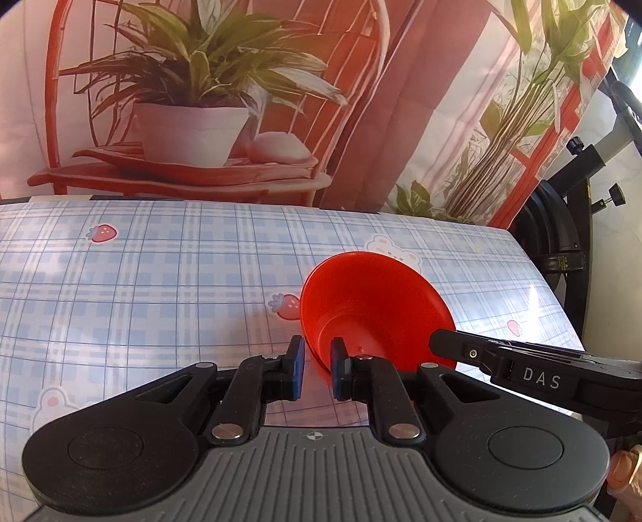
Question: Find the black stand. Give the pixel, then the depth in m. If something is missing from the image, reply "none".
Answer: (562, 225), 0.537 metres

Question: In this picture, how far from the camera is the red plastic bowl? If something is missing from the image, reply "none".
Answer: Looking through the camera, the red plastic bowl is about 0.214 metres away.

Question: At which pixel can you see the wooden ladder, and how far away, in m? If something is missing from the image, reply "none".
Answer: none

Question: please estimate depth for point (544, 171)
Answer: The distance between the lens and point (544, 171) is 0.493 metres.

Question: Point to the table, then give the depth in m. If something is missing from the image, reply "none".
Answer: (141, 281), 0.196 metres

